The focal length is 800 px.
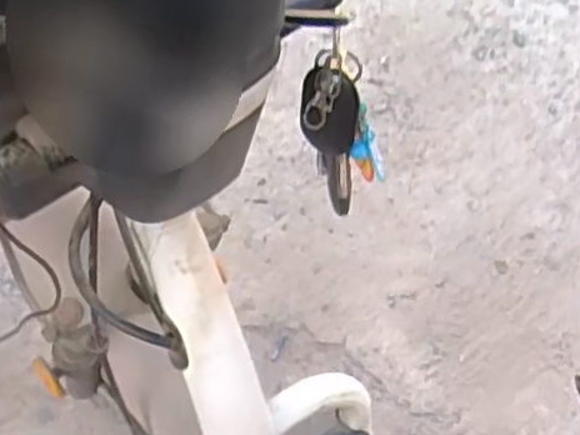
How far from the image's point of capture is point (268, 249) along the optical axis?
4.032 feet

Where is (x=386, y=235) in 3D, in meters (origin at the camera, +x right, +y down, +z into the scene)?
(0.152, 0.029, 1.247)

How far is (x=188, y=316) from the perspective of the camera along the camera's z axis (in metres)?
0.53

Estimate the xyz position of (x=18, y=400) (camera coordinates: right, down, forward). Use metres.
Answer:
(-0.355, 0.240, 1.062)

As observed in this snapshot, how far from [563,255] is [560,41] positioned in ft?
1.71

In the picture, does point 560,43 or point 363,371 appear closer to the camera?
point 363,371

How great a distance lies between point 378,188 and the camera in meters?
1.31

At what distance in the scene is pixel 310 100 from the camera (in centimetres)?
45.4

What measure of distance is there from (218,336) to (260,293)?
0.64m

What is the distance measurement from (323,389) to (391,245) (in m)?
0.62

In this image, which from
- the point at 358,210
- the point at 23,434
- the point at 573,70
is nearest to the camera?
the point at 23,434

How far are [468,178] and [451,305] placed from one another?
246 millimetres

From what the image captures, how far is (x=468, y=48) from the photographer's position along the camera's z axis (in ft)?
4.95

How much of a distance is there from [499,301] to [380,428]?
0.27m

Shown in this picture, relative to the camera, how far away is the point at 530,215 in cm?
126.3

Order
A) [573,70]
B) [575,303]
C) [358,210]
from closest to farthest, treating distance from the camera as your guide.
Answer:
1. [575,303]
2. [358,210]
3. [573,70]

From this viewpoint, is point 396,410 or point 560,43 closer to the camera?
point 396,410

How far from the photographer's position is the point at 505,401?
1064mm

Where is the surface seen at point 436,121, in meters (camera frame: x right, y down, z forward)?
(0.258, -0.168, 1.390)

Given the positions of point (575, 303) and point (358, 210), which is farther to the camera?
point (358, 210)

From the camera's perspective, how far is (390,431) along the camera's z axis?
1.04m

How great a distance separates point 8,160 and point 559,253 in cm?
100.2

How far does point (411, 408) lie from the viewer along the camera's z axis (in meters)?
1.07
